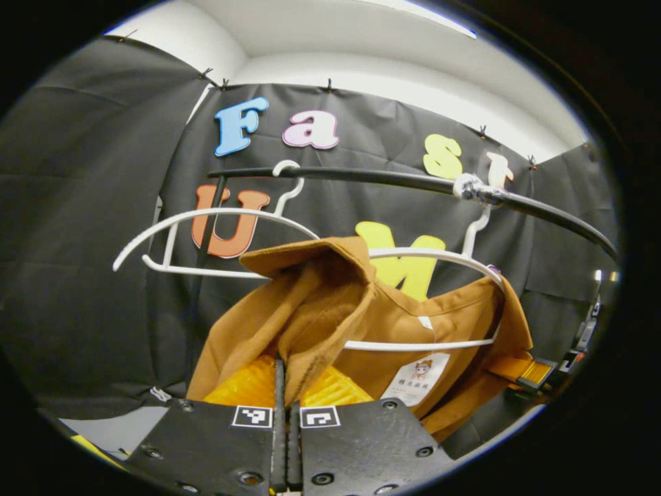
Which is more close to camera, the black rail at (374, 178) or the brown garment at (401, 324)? the brown garment
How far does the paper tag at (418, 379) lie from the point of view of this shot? approx. 0.150 metres
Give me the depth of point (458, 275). approx. 0.604 metres
